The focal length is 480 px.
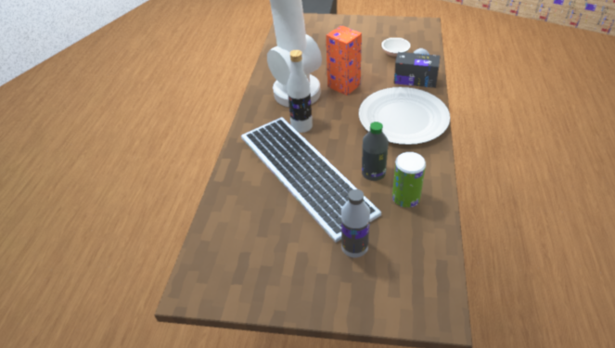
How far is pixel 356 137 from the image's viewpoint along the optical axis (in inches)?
50.95

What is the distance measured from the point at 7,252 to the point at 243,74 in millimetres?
1487

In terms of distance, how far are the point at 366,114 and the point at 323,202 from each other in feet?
1.149

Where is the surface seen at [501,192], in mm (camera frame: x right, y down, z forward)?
(857, 81, 2079)

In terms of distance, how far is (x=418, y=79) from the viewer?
4.679ft

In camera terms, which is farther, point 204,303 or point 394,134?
point 394,134

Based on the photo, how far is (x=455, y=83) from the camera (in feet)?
8.731

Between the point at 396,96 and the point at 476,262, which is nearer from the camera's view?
the point at 396,96

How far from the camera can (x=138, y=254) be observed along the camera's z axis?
1962mm

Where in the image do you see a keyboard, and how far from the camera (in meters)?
(304, 174), 1.185 meters

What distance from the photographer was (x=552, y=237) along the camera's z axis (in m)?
1.897

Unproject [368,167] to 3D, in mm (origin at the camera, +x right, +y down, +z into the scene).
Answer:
(149, -16, 1151)

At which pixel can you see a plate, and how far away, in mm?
(405,114), 1346 mm

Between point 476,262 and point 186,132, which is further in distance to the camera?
point 186,132

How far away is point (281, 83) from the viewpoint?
4.495 feet

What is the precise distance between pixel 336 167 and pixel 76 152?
171.3cm

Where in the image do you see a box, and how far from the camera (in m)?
(416, 70), 1.406 m

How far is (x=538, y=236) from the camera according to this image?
1.905 meters

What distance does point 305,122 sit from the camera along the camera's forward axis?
129.9 centimetres

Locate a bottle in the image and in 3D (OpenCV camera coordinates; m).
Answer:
[355, 225], at (0.096, 0.100, 0.945)

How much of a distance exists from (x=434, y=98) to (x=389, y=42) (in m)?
0.331
